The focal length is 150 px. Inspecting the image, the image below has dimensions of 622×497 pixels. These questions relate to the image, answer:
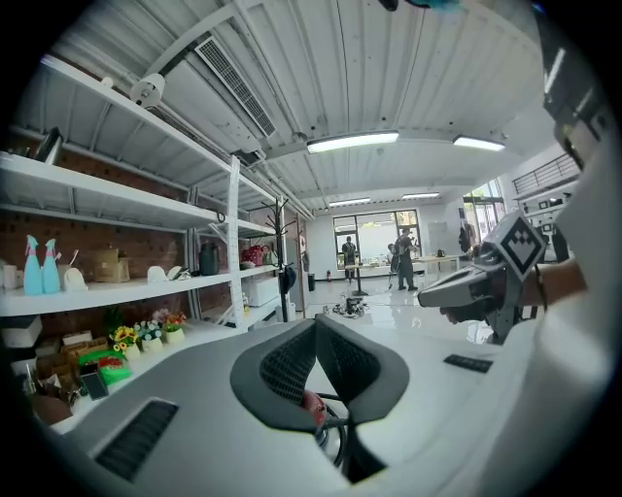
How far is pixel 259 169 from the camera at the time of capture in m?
2.11

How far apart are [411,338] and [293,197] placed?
3.39 metres

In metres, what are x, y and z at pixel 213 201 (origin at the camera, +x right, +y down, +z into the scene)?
(-1.181, -0.556, 1.494)

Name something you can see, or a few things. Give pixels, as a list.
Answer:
- red canister (314, 407)

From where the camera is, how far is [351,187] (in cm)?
368.2

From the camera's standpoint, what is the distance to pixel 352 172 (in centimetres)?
305.0

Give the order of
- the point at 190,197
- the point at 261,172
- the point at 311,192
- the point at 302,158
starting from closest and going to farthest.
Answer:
the point at 190,197 → the point at 261,172 → the point at 302,158 → the point at 311,192

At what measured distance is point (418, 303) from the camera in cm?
234.6

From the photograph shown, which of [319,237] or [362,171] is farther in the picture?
[319,237]

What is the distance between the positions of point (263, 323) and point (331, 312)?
4.247ft

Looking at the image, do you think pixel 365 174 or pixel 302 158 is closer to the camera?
pixel 302 158

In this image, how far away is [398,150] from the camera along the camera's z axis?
2237mm

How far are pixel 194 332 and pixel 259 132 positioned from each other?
6.970 feet

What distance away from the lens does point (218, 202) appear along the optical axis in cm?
155.9

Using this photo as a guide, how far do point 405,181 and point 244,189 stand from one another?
13.079 ft

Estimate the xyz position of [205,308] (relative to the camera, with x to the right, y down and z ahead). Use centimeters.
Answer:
(-115.6, 64.8, 130.1)

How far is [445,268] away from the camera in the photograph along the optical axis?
4.44 meters

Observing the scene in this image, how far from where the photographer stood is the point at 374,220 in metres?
4.98
